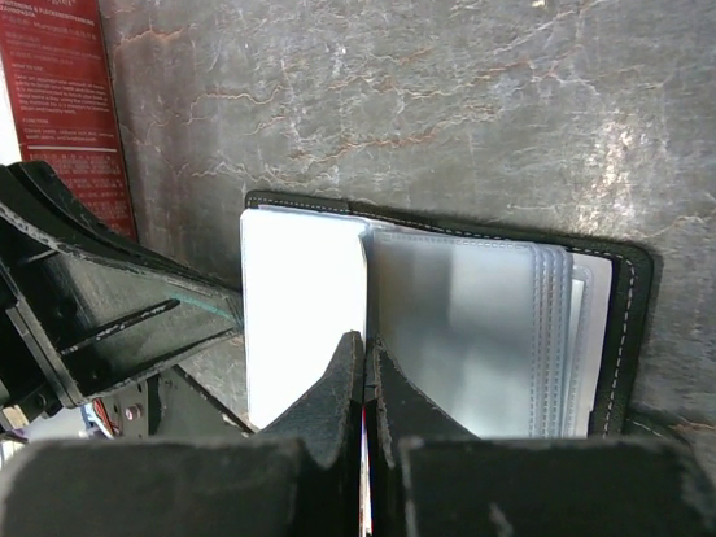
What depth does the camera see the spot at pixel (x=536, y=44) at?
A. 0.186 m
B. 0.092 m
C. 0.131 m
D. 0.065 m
C
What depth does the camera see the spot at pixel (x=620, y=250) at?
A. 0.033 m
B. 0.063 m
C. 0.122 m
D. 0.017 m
C
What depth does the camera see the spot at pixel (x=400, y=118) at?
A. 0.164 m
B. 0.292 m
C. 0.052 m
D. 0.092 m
A
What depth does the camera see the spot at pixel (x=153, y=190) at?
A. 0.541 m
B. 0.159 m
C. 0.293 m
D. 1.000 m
C
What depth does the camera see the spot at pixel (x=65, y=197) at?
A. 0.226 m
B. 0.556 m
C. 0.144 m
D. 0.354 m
A
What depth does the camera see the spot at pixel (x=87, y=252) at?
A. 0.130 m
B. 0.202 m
B
